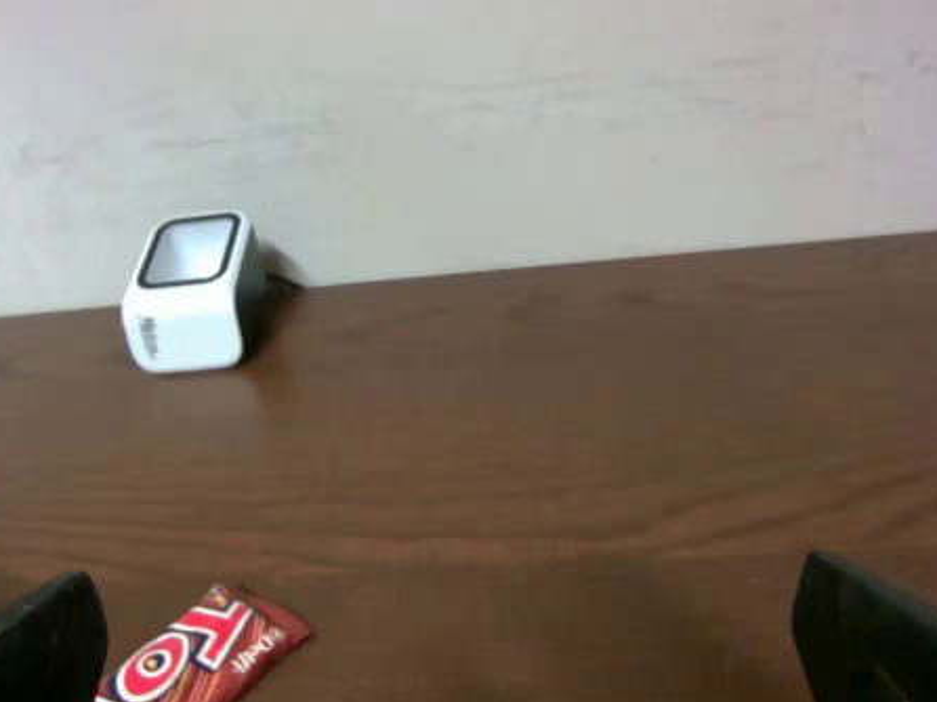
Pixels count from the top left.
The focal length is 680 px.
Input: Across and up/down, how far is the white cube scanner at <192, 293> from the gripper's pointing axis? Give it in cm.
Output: Left 17.4 centimeters, down 7.4 centimeters
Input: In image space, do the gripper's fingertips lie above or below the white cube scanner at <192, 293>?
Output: Below
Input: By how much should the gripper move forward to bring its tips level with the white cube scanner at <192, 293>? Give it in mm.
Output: 385 millimeters
